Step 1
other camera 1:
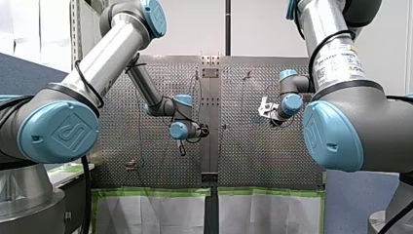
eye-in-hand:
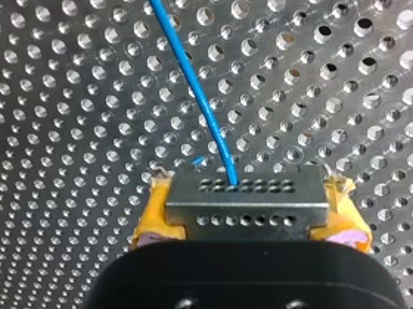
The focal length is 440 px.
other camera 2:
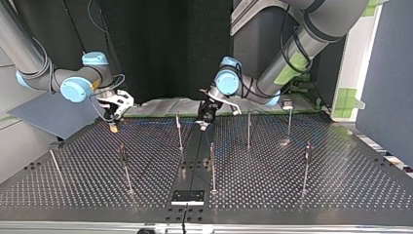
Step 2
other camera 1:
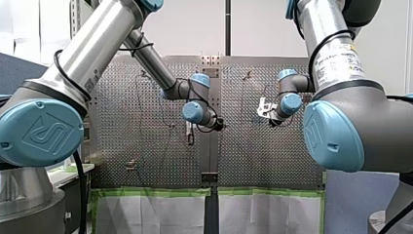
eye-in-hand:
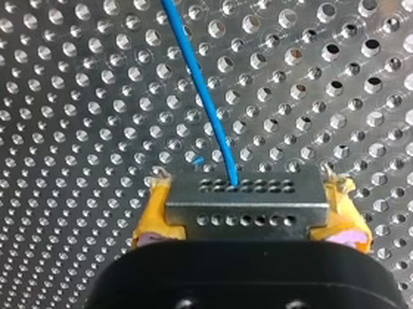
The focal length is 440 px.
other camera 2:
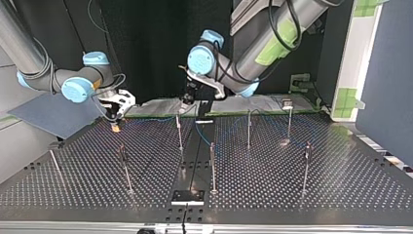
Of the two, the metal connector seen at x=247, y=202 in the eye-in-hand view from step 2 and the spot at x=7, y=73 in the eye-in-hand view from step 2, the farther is the spot at x=7, y=73 in the eye-in-hand view from step 2.
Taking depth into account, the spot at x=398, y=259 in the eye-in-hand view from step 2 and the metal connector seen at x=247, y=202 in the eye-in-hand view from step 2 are 21.4 centimetres apart.
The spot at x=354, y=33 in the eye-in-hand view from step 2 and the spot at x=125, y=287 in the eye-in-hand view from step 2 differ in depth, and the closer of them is the spot at x=125, y=287 in the eye-in-hand view from step 2.
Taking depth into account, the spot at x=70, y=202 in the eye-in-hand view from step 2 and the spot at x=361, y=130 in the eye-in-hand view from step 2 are 24.2 centimetres apart.
